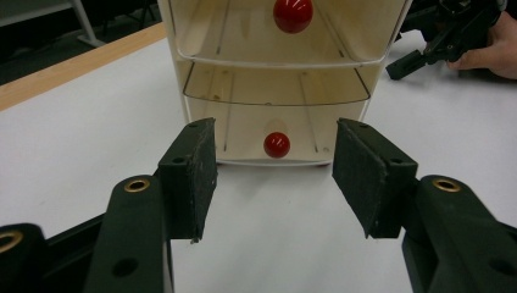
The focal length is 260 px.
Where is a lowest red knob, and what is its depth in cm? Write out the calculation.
Location: (276, 144)
Opposite edges: (263, 145), (289, 145)
Span in the image = 289 - 263 = 26 px
Actual span ~ 1.7 cm
Distance = focal length * actual span / span in the image = 260 * 1.7 / 26 = 17.0 cm
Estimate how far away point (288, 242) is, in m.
0.185
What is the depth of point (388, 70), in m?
0.341
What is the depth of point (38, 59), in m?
1.637
